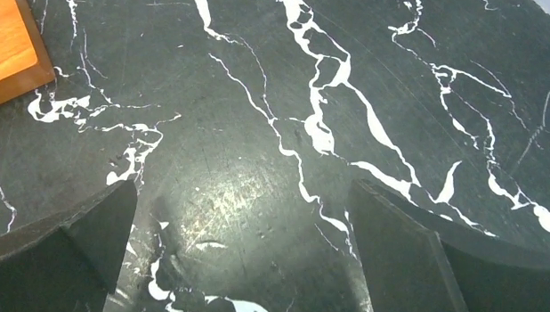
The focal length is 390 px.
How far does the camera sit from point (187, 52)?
0.645 feet

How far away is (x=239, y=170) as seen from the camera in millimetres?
184

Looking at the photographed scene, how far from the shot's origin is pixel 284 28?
203mm

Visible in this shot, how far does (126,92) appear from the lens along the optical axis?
0.621 feet

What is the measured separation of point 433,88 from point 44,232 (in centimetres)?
18.3

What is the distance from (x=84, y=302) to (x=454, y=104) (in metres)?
0.183

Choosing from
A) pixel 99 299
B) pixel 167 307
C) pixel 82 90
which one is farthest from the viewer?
pixel 82 90

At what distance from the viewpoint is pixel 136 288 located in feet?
0.554

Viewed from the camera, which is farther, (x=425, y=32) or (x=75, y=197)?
(x=425, y=32)

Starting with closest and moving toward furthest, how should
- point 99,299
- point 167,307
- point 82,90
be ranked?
point 99,299 < point 167,307 < point 82,90

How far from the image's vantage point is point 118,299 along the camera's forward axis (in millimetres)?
167

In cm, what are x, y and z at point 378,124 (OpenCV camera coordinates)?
(5.1, -1.6, 19.4)

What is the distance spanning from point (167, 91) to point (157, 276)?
0.291 feet

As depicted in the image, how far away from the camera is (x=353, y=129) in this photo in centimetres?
19.2

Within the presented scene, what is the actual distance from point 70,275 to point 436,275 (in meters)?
0.086

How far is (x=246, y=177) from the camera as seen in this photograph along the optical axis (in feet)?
0.602

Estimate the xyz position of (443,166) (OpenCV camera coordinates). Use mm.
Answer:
(80, 5, 191)

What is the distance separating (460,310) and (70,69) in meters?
0.196

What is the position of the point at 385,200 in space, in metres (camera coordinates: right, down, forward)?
(0.033, 0.013, 0.118)

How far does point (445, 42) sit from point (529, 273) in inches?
6.86

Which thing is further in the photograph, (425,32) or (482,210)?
(425,32)

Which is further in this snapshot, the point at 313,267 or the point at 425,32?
the point at 425,32

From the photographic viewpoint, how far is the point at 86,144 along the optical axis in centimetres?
18.2
